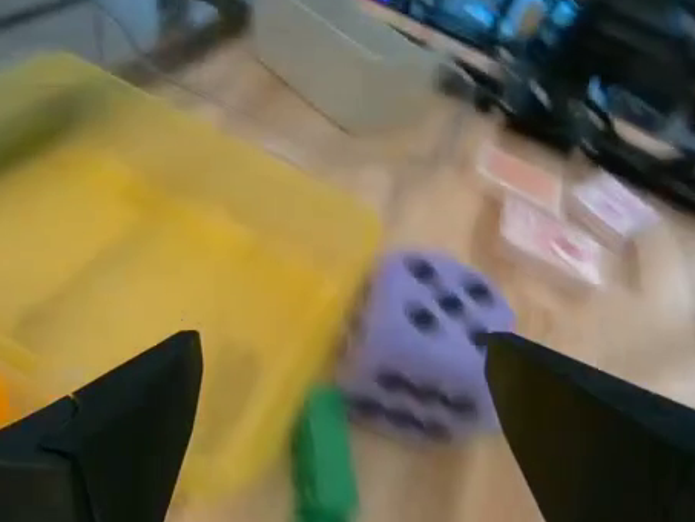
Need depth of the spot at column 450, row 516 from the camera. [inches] 11 in
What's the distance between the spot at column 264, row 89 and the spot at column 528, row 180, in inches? 11 in
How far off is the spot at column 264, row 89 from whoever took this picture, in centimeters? 50 cm
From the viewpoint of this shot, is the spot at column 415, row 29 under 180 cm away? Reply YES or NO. YES
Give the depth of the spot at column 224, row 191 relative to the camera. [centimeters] 35 cm
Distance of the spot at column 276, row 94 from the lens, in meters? 0.50 m
